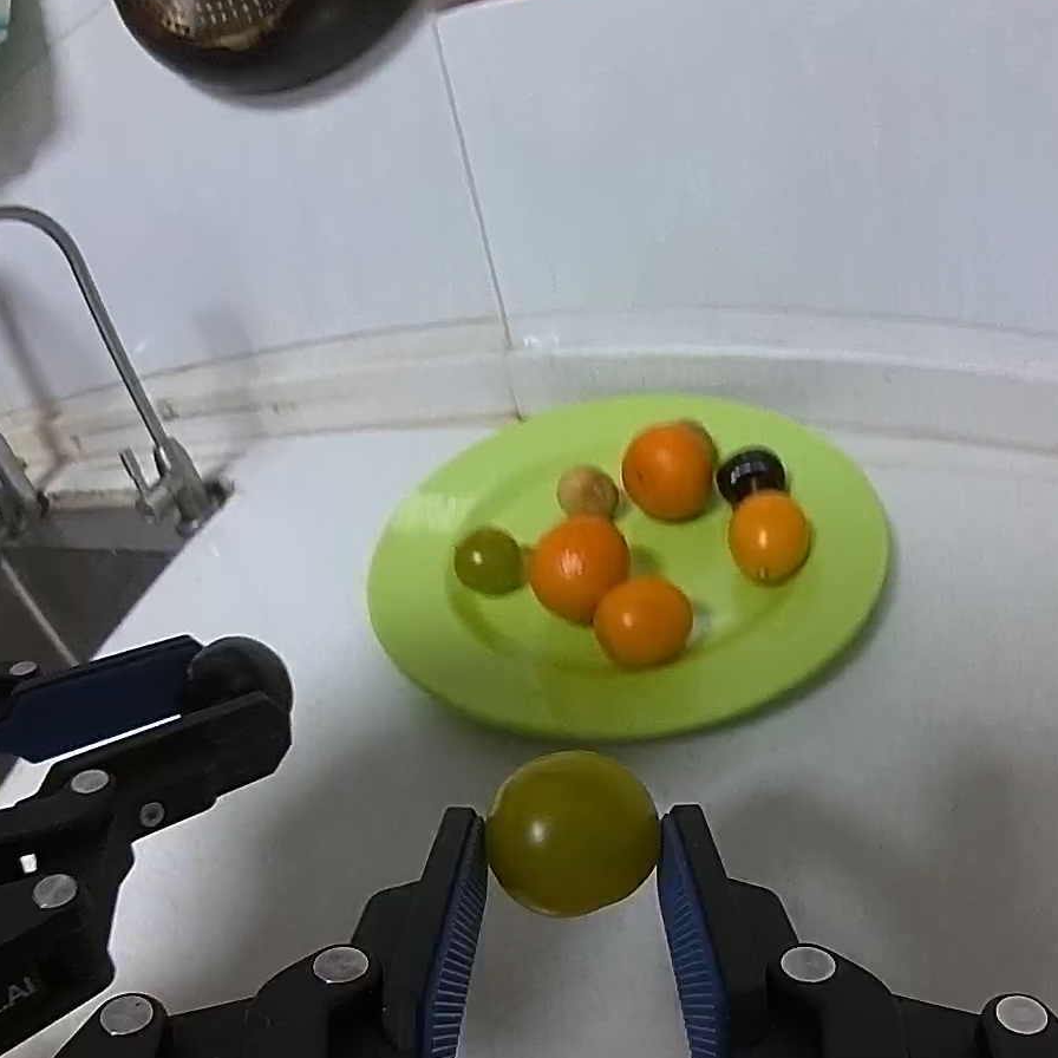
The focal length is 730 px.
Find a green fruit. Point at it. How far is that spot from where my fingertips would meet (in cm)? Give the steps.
Where the fingertips would meet: pixel (577, 831), depth: about 12.9 cm
Green fruit: pixel (574, 833), depth: about 11.0 cm
Ahead = object depth - fingertip depth = 11.0 - 12.9 = -1.9 cm
Right of the fingertips: about -0.1 cm
Down from the fingertips: about -0.5 cm
Straight-line distance = sqrt(ahead^2 + right^2 + down^2) = sqrt((-1.9)^2 + (-0.1)^2 + (-0.5)^2) = 2.0 cm
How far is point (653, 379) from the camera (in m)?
0.375
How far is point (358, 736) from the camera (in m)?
0.267
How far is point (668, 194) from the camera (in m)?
0.309
